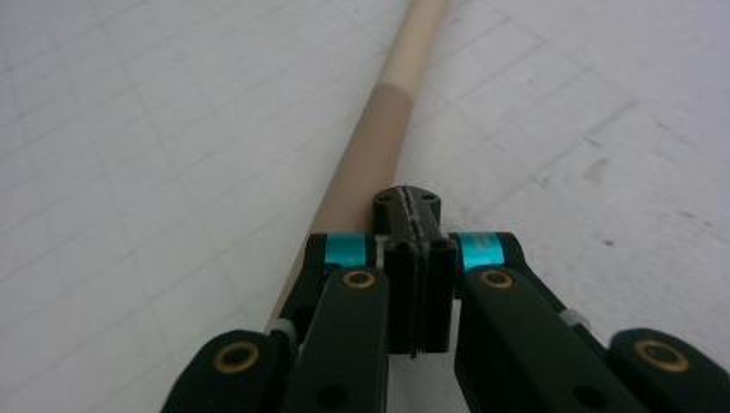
1. The handle at <372, 141> closer than 8 centimetres to the lens? Write 1 for yes and 0 for no.
0
2. camera to pixel <350, 202> distance pls
Round it.
9 centimetres
3. What's the distance to pixel <293, 341> from the camera position? Round it.
6 centimetres
4. How far into the scene is pixel <74, 121>, counting from the camera? Round it.
16 centimetres
5. Judge whether pixel <276, 281> lies more than 5 centimetres away from the camera. Write 1 for yes and 0 for no.
1
6. What is the depth value of pixel <147, 40>? Round it.
18 centimetres
